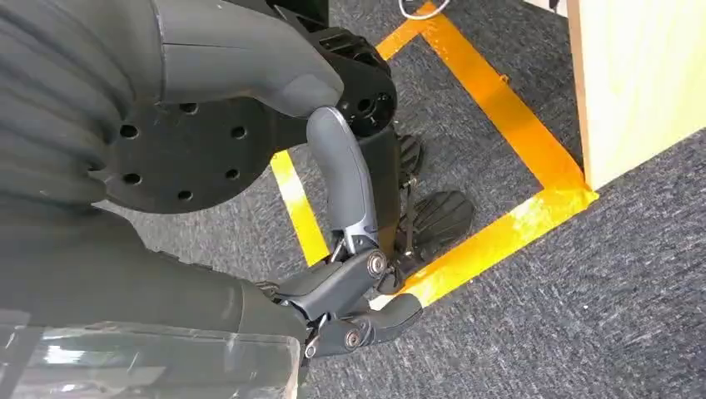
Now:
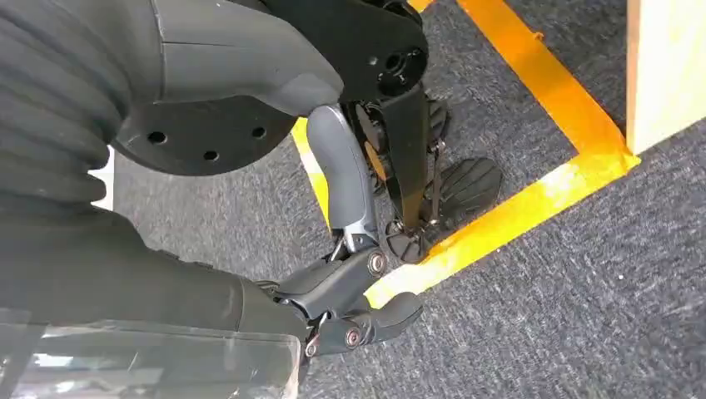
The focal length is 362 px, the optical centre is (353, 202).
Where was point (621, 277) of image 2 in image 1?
[586, 307]
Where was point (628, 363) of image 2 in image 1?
[596, 393]
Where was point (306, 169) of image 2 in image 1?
[285, 198]
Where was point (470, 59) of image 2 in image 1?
[442, 97]
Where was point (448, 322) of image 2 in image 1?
[423, 353]
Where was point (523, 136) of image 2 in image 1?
[492, 171]
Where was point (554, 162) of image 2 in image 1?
[521, 196]
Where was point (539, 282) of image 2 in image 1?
[510, 312]
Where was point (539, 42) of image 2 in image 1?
[505, 84]
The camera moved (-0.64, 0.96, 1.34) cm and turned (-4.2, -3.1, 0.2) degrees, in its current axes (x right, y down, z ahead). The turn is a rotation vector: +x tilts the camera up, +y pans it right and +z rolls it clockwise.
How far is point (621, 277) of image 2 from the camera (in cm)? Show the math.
In image 1: (586, 307)
Lens distortion: small
With the camera's turn undone = (586, 307) rotated by (4.2, 3.1, -0.2) degrees = (610, 281)
Disparity in x = 610 − 621 = -11 px
Pixels from centre = 610 − 353 = 257 px
Depth = (focal length × move right − pixels from centre × move ahead) / disparity = (362 × (-0.64) − 257 × 1.34) / (-11) = (-231.68 − 344.38) / (-11) = -576.06 / (-11) = 52.4 cm
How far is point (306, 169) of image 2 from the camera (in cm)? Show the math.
In image 1: (285, 198)
Lens distortion: small
With the camera's turn undone = (285, 198) rotated by (4.2, 3.1, -0.2) degrees = (305, 172)
Disparity in y = 172 − 169 = 3 px, too small to triangulate
Estimated depth ≈ 93.0 cm
